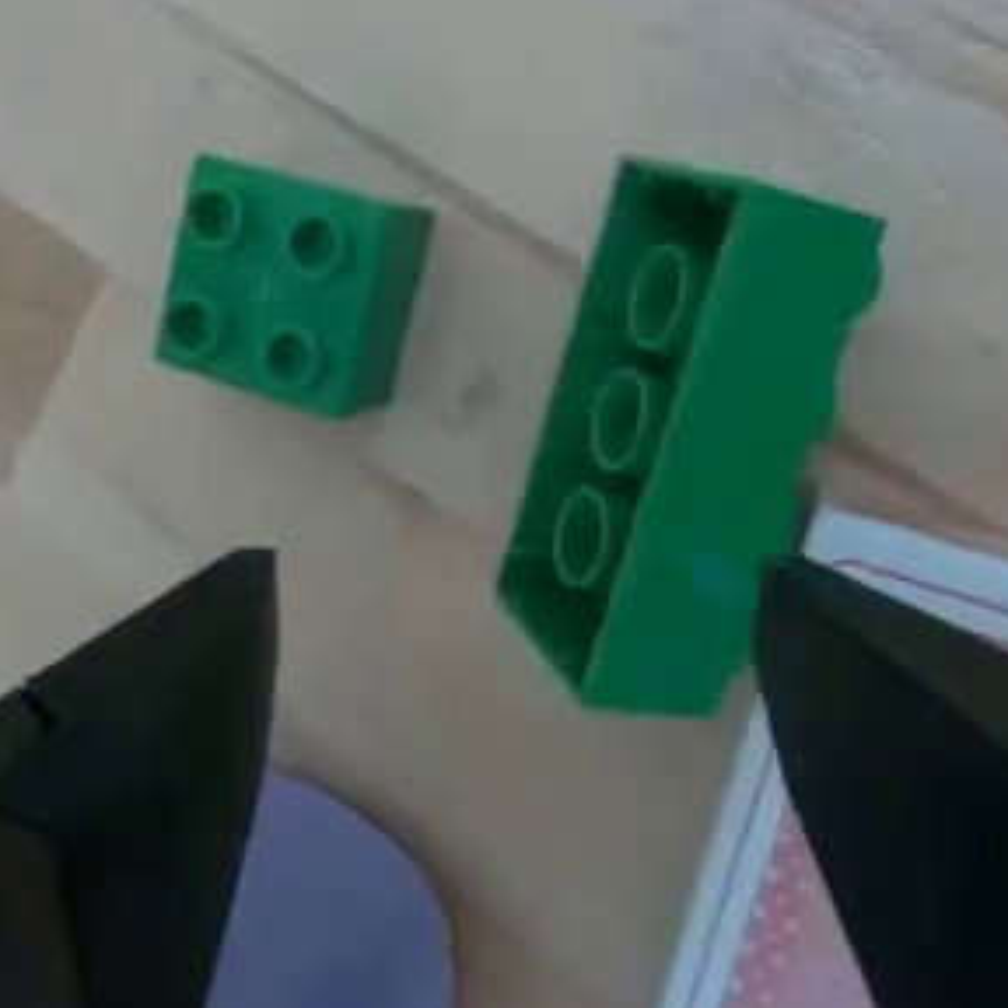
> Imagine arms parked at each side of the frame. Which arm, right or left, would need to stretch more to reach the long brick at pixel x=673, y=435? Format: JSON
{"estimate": "left"}
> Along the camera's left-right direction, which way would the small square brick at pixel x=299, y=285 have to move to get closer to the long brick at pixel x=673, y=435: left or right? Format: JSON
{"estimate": "right"}
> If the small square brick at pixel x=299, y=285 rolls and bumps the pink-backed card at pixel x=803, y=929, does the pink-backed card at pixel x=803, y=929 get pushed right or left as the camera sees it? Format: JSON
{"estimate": "right"}
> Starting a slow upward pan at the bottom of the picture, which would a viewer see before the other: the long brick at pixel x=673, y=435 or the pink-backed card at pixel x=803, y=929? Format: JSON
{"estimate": "the pink-backed card"}
